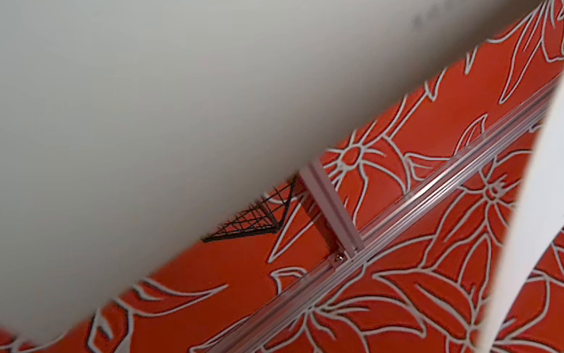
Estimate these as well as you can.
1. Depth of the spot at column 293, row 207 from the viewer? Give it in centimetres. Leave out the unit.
71.4
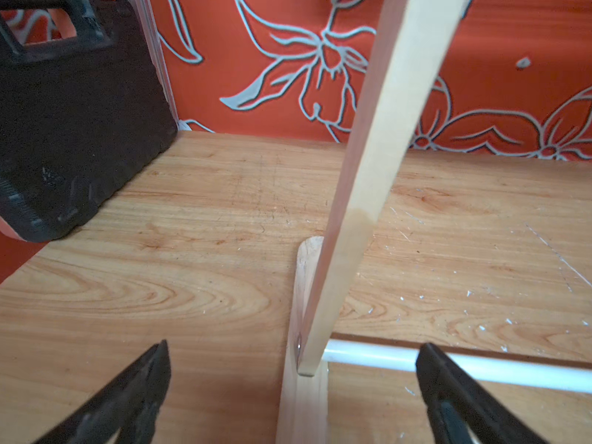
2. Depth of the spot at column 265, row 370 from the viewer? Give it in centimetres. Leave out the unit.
17.7
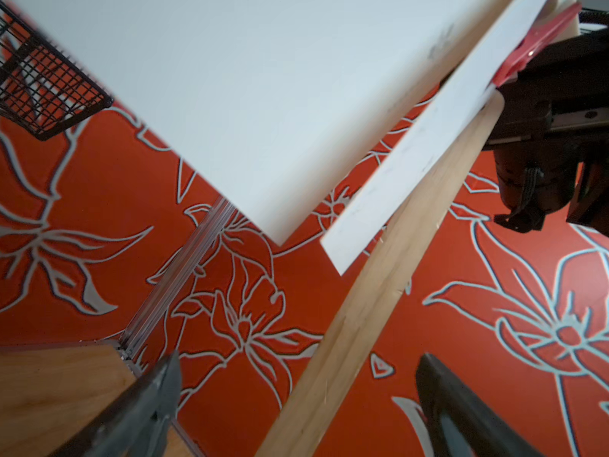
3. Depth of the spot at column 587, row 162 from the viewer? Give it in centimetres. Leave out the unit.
19.9
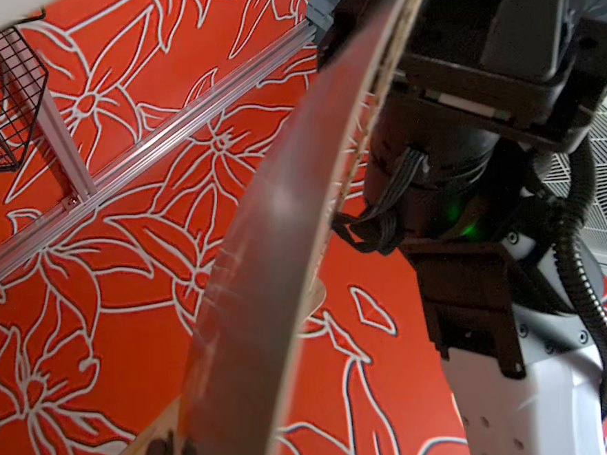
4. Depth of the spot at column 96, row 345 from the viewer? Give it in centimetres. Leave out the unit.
67.5
